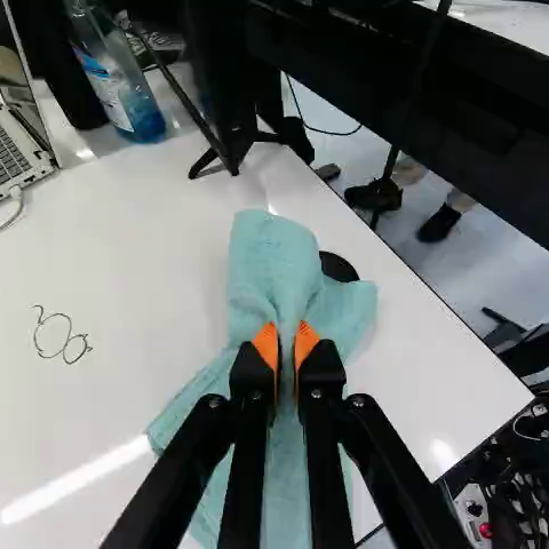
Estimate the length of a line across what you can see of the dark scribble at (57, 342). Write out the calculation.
Real span ≈ 4.5 cm
Edge pixels: (52, 359), (67, 314)
Span in pixels = √((67 - 52)² + (359 - 314)²) = 47 px
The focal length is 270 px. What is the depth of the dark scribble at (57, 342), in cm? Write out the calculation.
Depth = focal length · real span / span in pixels = 270 · 4.5 / 47 = 25.9 cm
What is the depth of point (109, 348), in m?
0.263
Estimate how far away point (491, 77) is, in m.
0.225
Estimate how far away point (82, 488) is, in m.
0.206
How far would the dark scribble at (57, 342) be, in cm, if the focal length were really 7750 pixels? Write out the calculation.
Depth = focal length · real span / span in pixels = 7750 · 4.5 / 47 = 742.0 cm
